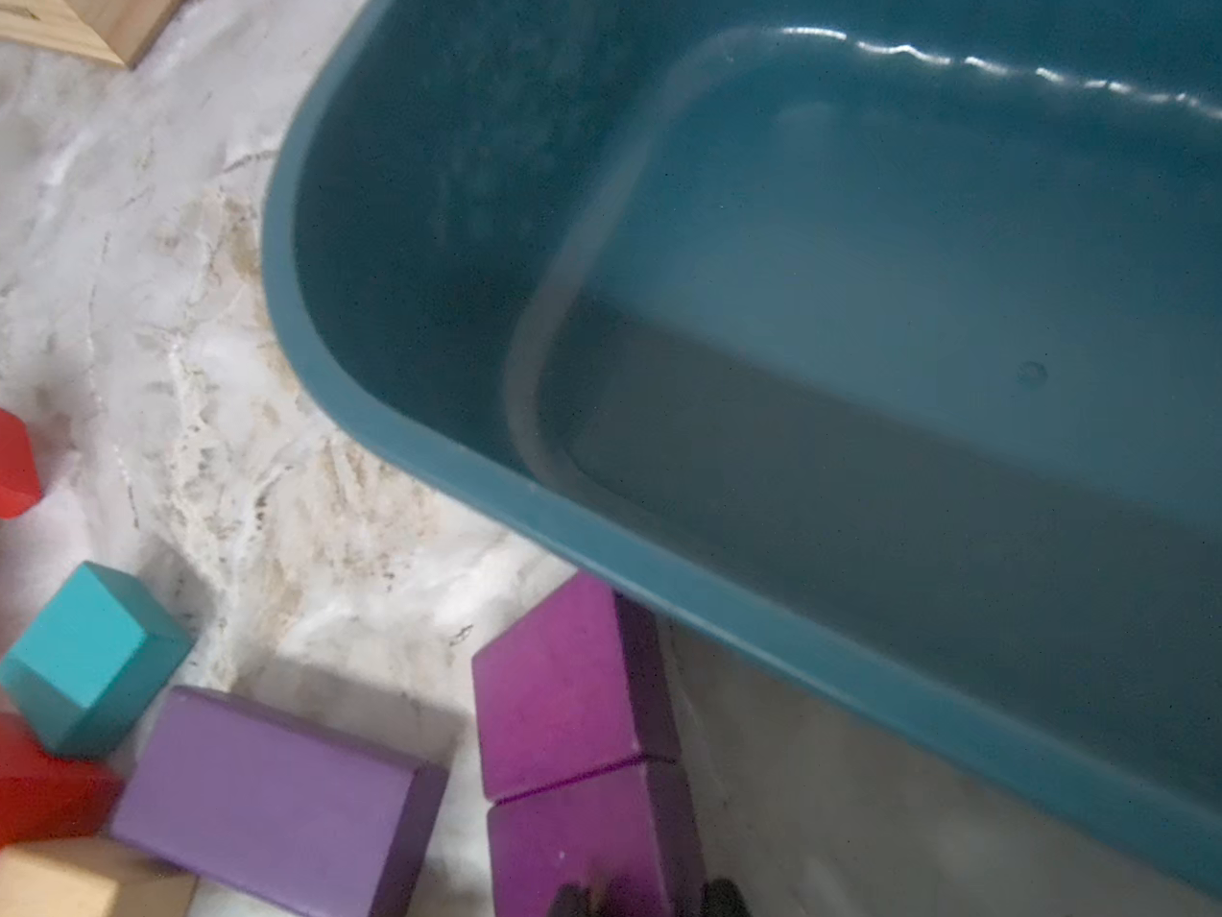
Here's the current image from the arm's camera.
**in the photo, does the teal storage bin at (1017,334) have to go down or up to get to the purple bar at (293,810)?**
Down

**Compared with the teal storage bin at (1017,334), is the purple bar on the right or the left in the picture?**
Left

